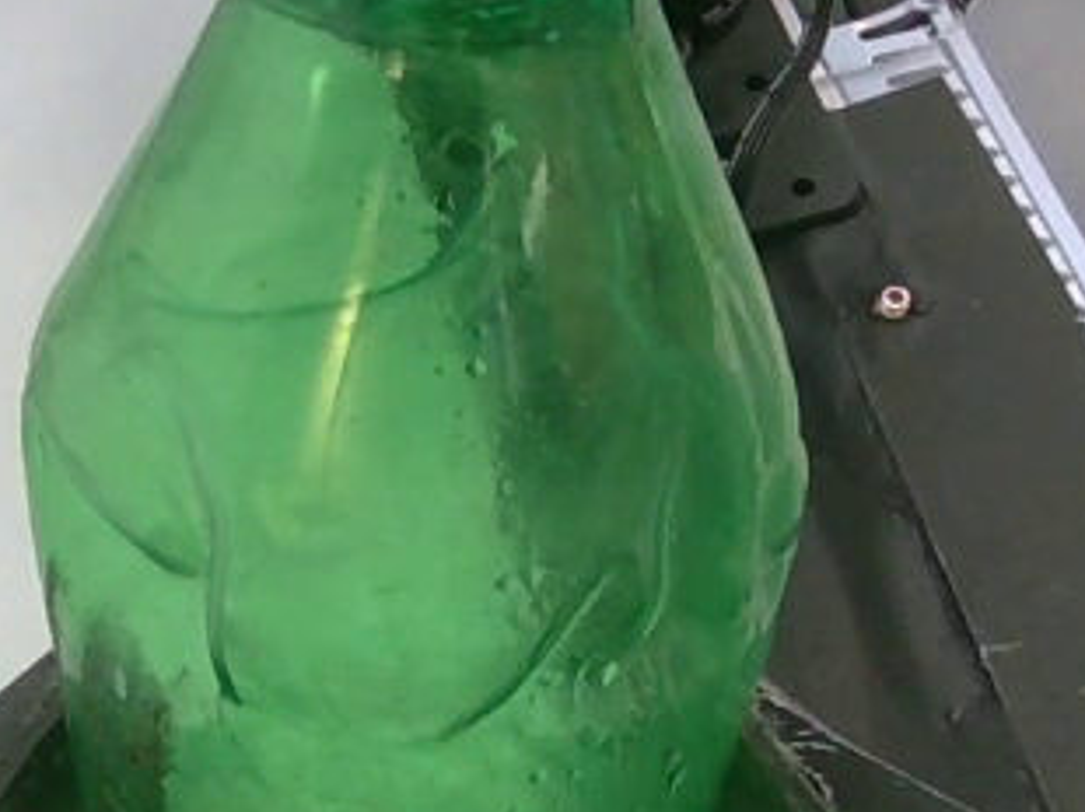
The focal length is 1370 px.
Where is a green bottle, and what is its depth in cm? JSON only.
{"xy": [407, 631], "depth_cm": 9.0}
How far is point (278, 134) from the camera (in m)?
0.085
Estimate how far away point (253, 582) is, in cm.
9.1
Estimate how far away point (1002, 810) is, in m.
0.288
